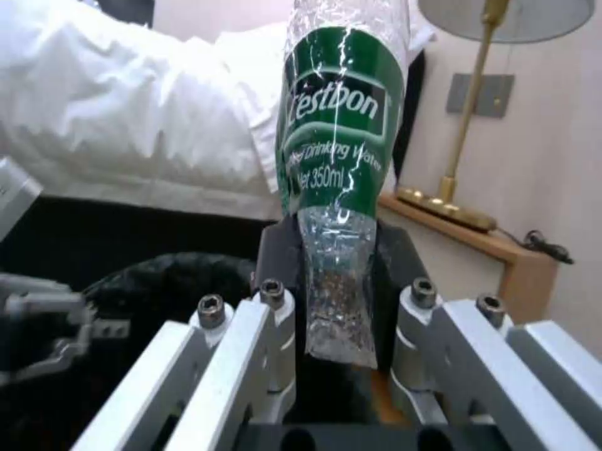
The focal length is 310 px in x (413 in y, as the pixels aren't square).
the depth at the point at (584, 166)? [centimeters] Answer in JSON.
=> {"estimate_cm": 74}
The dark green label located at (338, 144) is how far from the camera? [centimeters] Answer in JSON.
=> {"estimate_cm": 11}
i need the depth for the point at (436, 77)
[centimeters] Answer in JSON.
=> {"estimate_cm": 103}
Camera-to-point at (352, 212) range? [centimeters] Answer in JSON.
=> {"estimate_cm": 11}
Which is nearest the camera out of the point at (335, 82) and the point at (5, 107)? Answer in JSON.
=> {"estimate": "point at (335, 82)"}
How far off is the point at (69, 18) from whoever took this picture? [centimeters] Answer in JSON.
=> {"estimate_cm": 45}
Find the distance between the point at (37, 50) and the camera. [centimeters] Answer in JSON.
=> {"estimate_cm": 41}
